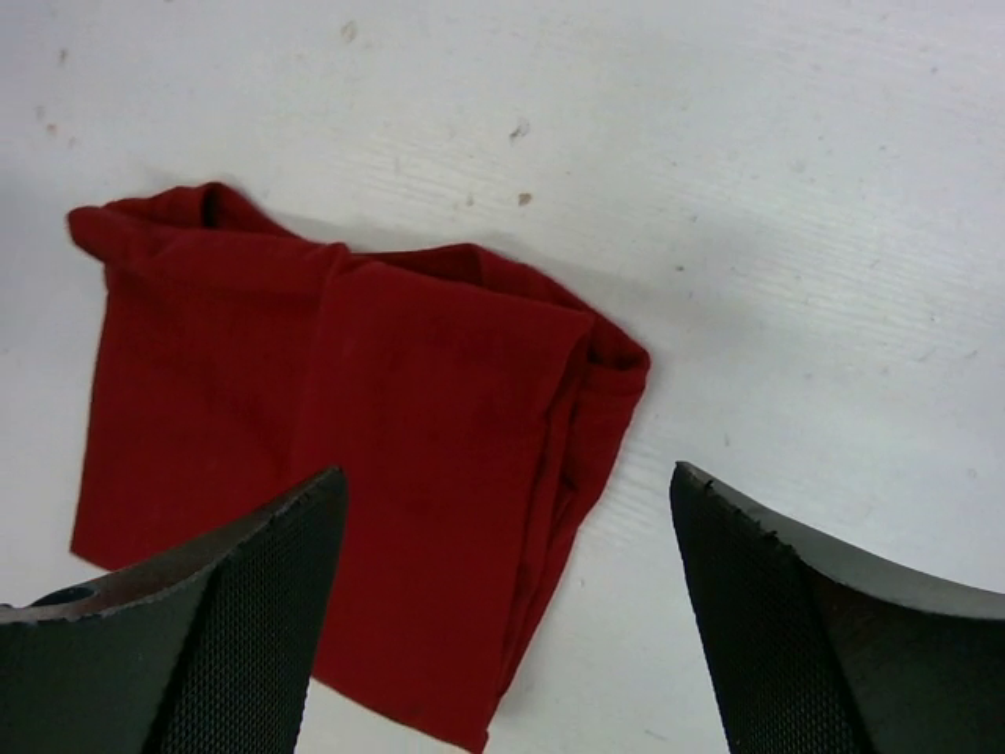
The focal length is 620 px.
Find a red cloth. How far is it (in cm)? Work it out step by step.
Pixel: (267, 357)
Opposite edges: (104, 328), (570, 543)
Size in the image = sqrt((570 - 104)^2 + (543 - 328)^2) = 513 px
Actual size ≈ 24.4 cm
Distance from the camera = focal length * actual size / size in the image = 620 * 24.4 / 513 = 29.5 cm
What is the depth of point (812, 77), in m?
0.22
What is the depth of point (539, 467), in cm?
25.9
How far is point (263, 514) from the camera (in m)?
0.11
